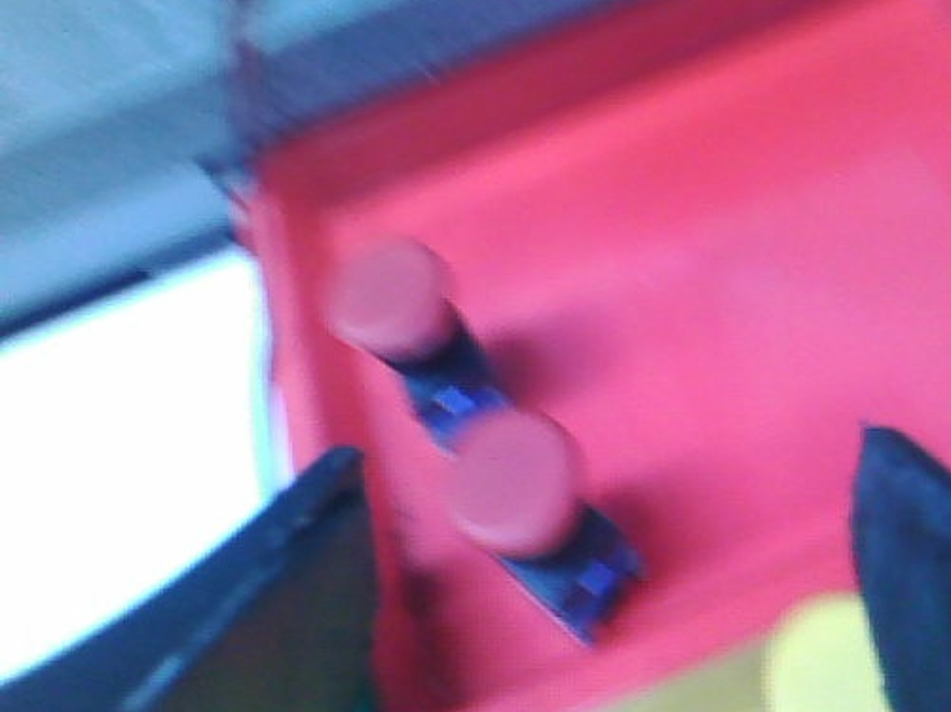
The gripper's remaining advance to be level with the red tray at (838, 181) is 26.2 cm.
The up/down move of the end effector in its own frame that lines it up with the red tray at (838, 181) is 3.3 cm down.
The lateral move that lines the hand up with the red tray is 8.9 cm right.
